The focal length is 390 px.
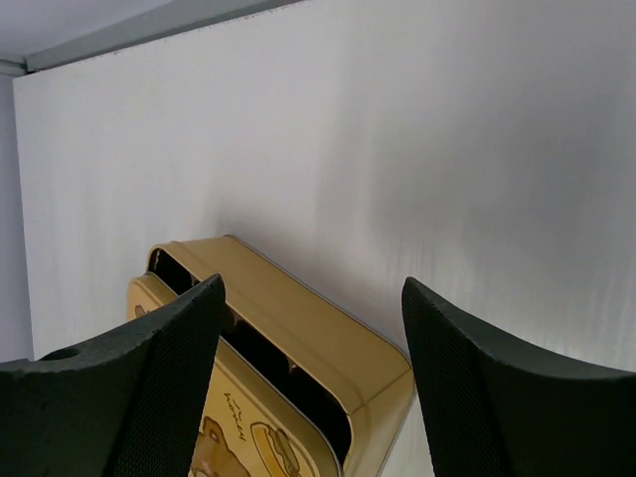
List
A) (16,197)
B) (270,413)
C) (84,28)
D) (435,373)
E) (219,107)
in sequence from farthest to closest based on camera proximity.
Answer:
(16,197) → (84,28) → (219,107) → (270,413) → (435,373)

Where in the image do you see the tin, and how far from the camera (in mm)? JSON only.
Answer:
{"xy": [312, 298], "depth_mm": 232}

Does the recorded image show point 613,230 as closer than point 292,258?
Yes

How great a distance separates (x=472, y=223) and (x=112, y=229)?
386 millimetres

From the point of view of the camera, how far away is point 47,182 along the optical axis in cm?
55.4

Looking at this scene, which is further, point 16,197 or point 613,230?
point 16,197

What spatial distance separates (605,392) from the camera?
4.5 cm

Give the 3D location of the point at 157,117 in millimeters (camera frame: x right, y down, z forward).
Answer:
(-143, -107, 342)

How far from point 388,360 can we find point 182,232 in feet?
0.711

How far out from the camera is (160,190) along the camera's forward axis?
0.350 metres

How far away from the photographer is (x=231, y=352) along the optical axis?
0.662ft

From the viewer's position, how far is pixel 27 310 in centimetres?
69.9

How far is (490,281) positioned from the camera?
0.174 metres

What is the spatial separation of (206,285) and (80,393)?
0.072 m

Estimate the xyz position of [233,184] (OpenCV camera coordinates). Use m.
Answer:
(-0.063, -0.039, 0.283)

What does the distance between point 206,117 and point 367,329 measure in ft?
0.654

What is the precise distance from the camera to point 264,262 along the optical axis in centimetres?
25.8

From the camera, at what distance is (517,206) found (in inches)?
6.47
